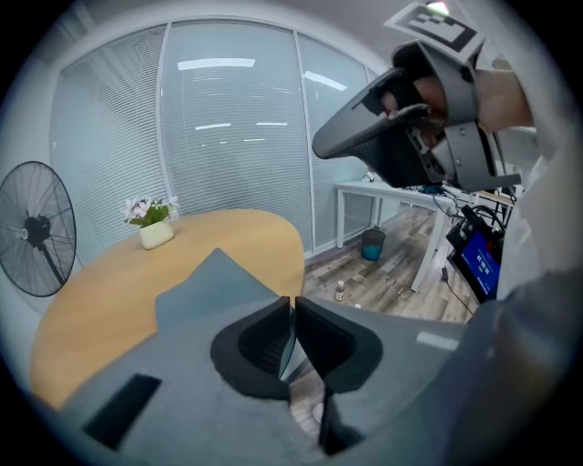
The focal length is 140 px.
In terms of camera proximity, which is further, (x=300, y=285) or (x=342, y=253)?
(x=342, y=253)

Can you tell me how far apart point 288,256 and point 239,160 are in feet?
2.832

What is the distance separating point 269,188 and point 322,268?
0.884 metres

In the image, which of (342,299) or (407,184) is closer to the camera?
(407,184)

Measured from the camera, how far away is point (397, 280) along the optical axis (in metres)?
0.978

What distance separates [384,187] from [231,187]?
1196 millimetres

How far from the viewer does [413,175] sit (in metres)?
0.101

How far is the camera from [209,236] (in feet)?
1.309

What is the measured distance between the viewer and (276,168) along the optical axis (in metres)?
1.000

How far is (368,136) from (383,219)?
2414mm

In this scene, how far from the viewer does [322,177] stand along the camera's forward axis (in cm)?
123.5

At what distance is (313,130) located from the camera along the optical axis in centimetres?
103.1

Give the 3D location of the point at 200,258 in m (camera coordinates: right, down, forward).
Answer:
(-0.211, 0.067, 0.280)

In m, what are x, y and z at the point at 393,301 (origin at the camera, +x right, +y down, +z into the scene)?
(0.753, 0.531, 0.810)

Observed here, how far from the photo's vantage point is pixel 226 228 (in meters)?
0.448

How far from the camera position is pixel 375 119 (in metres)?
0.073

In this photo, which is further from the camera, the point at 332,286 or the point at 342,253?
the point at 342,253
